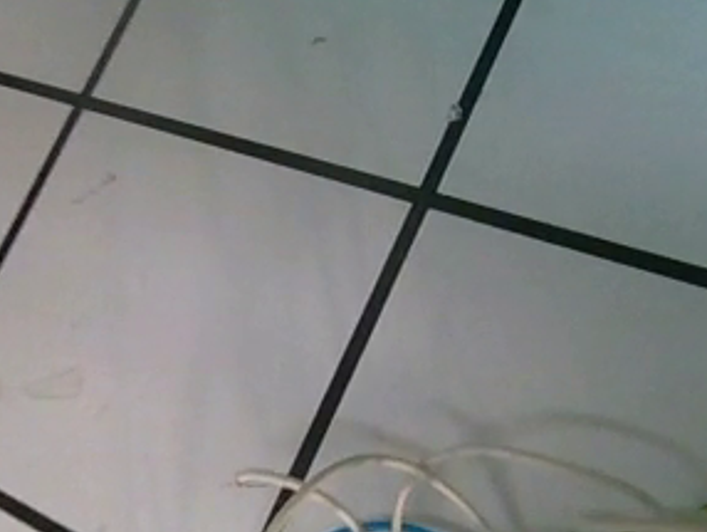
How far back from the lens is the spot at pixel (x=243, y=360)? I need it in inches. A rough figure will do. 8
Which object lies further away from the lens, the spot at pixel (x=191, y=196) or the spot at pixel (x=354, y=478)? spot at pixel (x=191, y=196)
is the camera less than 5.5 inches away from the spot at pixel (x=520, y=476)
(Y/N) N
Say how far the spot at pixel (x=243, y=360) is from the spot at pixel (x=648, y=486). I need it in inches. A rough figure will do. 3
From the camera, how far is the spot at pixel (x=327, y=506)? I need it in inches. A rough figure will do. 8
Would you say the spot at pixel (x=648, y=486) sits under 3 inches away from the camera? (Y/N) N
